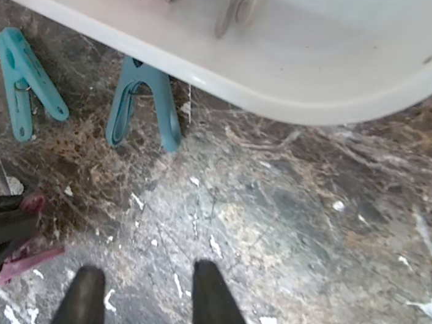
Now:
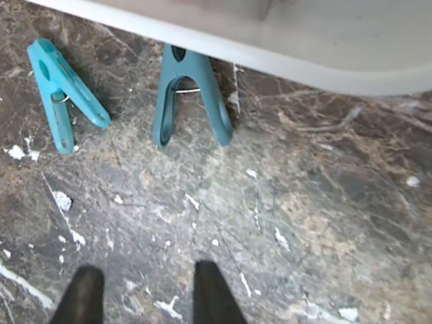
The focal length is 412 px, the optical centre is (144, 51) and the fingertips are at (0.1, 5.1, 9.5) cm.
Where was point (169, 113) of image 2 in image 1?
[124, 115]
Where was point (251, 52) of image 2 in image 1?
[201, 73]
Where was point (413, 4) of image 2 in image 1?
[350, 42]
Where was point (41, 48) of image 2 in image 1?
[9, 36]
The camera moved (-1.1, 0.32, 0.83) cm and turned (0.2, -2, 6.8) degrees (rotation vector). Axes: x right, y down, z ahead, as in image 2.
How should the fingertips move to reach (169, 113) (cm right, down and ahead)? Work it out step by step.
Same point in image 1: (124, 115)
Lens distortion: small
Without the rotation = (124, 115) rotated by (-0.2, 2, -6.8) degrees = (146, 117)
Parallax in x = 146 - 169 = -23 px
Pixels from centre = 146 - 144 = 2 px
Depth = (focal length * move right - pixels from centre * move ahead) / parallax = (412 * (-1.1) - 2 * 0.83) / (-23) = (-453.2 - 1.66) / (-23) = -454.86 / (-23) = 19.8 cm
Right of the camera ~ 1.2 cm
Down from the camera ~ 2.8 cm
From the fingertips = (right, down, depth) - fingertips = (1.2, 2.8, 19.8) - (0.1, 5.1, 9.5) = (1.1, -2.3, 10.3) cm
If I closed now, would that point be between the fingertips? no
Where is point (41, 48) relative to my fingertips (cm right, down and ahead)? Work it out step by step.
Same point in image 1: (9, 36)
Lens distortion: small
Without the rotation = (9, 36) rotated by (-0.2, 2, -6.8) degrees = (24, 53)
Parallax in x = 24 - 41 = -17 px
Pixels from centre = 24 - 144 = -120 px
Depth = (focal length * move right - pixels from centre * move ahead) / parallax = (412 * (-1.1) - (-120) * 0.83) / (-17) = (-453.2 - (-99.6)) / (-17) = -353.6 / (-17) = 20.8 cm
Right of the camera = (x - centre x) * depth / focal length = (41 - 144) * 20.8 / 412 = -5.2 cm
Down from the camera = (y - centre y) * depth / focal length = (48 - 51) * 20.8 / 412 = -0.2 cm
From the fingertips = (right, down, depth) - fingertips = (-5.2, -0.2, 20.8) - (0.1, 5.1, 9.5) = (-5.3, -5.3, 11.3) cm
If I closed now, would that point be between the fingertips? no
